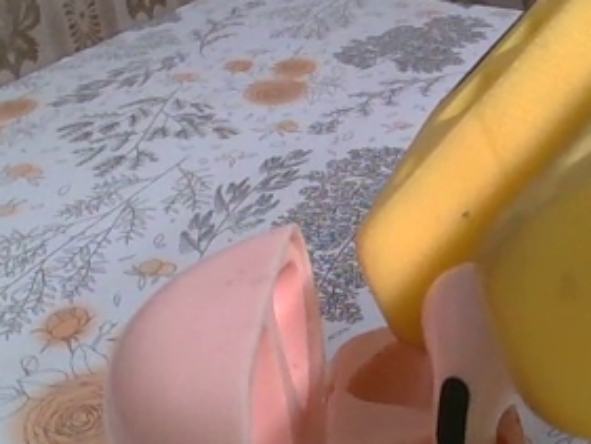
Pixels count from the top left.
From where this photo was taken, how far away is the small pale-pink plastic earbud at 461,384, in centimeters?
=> 7.4 cm.
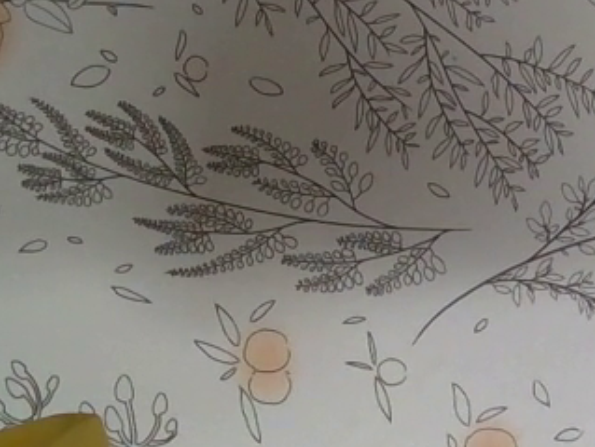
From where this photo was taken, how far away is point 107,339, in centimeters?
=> 17.6 cm.
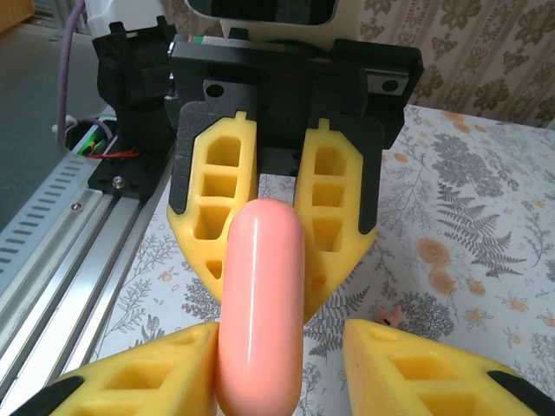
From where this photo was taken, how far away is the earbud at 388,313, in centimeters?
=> 32.6 cm.
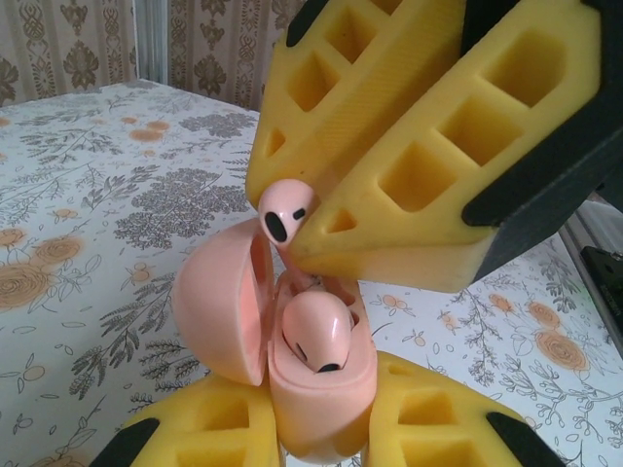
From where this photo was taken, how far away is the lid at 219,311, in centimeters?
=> 6.1 cm.
